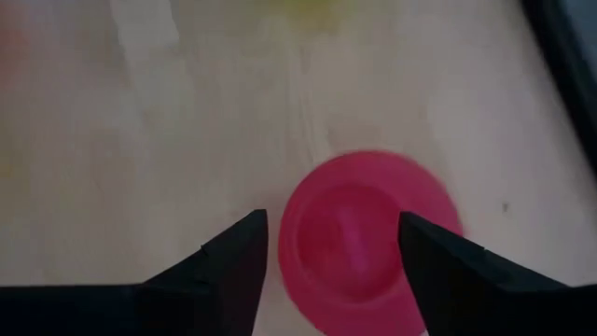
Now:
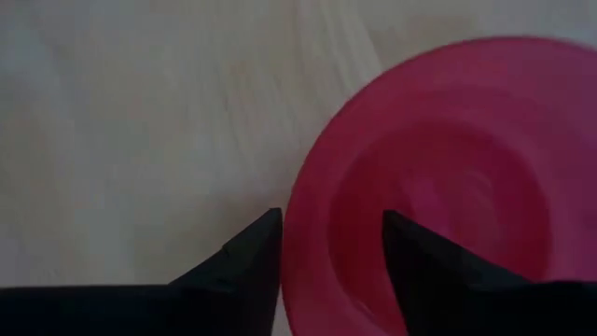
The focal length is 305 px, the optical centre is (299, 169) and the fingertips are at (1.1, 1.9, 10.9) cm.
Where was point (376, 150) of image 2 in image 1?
[324, 194]
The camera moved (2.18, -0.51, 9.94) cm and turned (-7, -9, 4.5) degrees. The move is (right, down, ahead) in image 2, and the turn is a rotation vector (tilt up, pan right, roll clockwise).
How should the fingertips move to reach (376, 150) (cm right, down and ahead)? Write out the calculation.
Match in image 1: (324, 194)
Lens distortion: small
Corrected for the turn = (324, 194) rotated by (7, 9, -4.5) degrees = (374, 153)
Shift in y = 153 − 150 = 3 px, too small to triangulate
Depth ≈ 11.7 cm
Right of the camera = (x − centre x) × depth ÷ focal length = (376 − 299) × 11.7 ÷ 305 = 3.0 cm
Down from the camera = (y − centre y) × depth ÷ focal length = (150 − 169) × 11.7 ÷ 305 = -0.7 cm
Offset = (right, down, depth) − fingertips = (3.0, -0.7, 11.7) − (1.1, 1.9, 10.9) = (1.9, -2.6, 0.8) cm
Between the fingers? no
